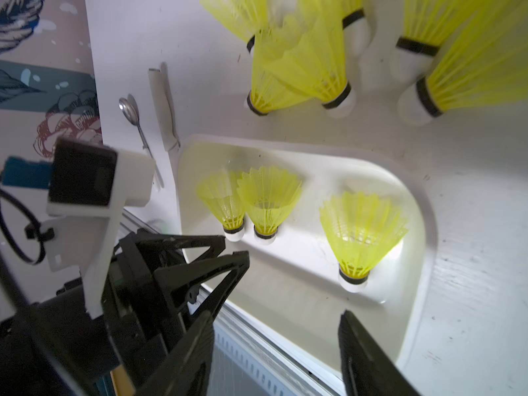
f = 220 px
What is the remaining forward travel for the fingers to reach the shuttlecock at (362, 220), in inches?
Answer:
3.7 inches
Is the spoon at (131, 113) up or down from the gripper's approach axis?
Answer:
up
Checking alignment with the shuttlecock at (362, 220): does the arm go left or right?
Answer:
right
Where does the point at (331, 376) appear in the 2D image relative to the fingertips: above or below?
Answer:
below
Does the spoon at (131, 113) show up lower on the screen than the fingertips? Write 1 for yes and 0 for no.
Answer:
0
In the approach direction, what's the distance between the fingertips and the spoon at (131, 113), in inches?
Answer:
13.8 inches
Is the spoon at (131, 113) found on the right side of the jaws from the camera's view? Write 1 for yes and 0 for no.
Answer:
0
